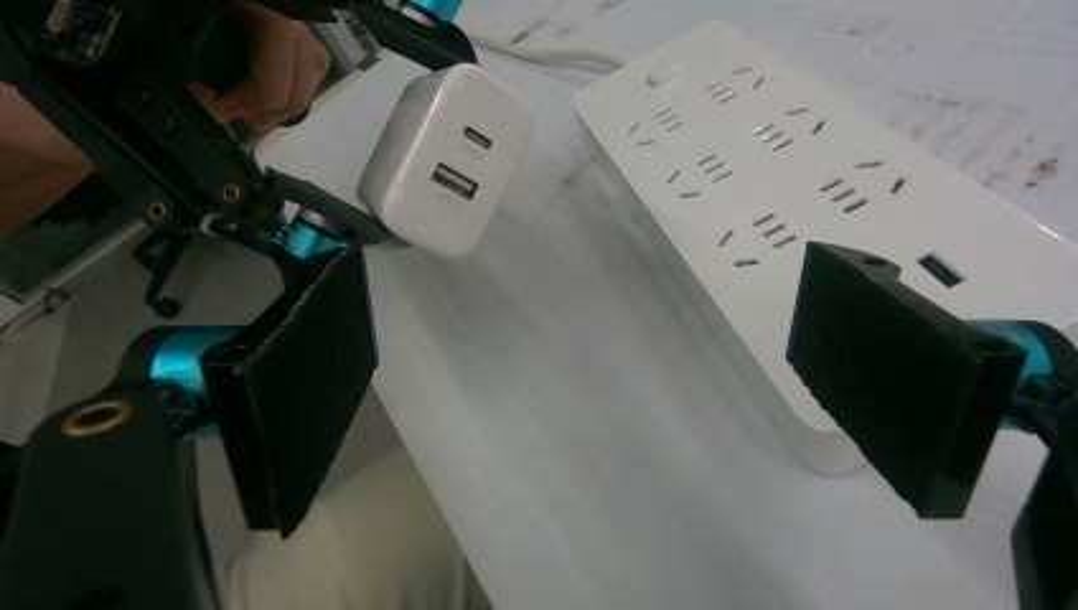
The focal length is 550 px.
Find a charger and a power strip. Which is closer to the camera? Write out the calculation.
Charger: pixel (451, 146), depth ≈ 13.9 cm
Power strip: pixel (761, 171), depth ≈ 20.5 cm
Comparison: 13.9 < 20.5
Closer to the camera: charger
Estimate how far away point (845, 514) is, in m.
0.15
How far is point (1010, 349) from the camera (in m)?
0.07
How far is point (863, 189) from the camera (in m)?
0.18
